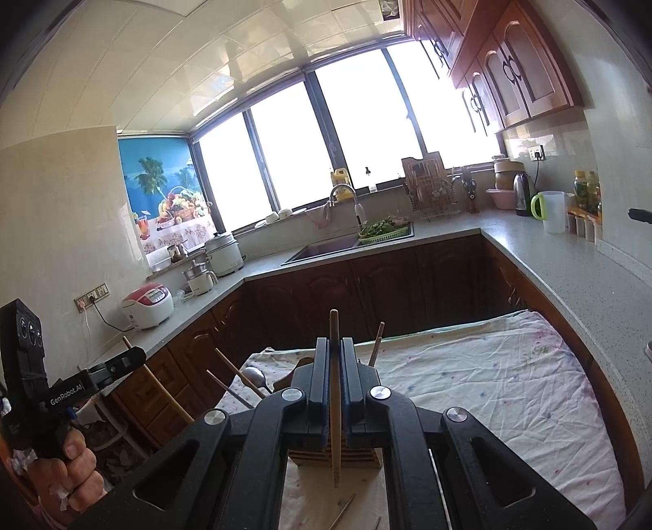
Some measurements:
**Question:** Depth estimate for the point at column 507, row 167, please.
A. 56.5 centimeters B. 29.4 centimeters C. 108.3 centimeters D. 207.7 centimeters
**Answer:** C

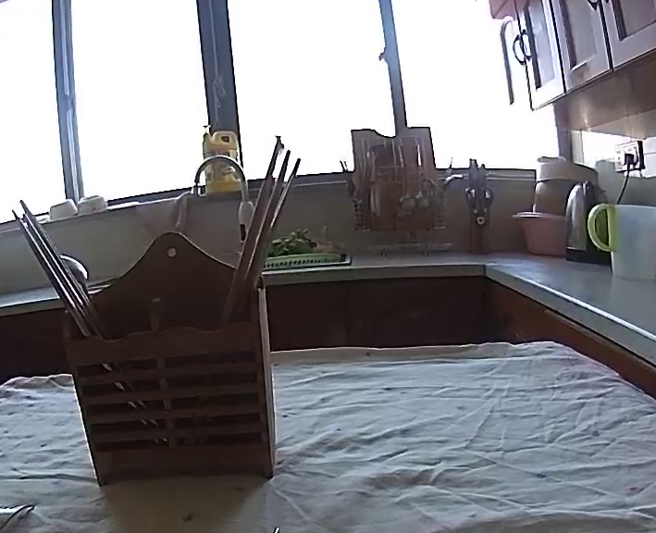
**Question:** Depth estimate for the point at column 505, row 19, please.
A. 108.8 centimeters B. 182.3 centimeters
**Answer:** B

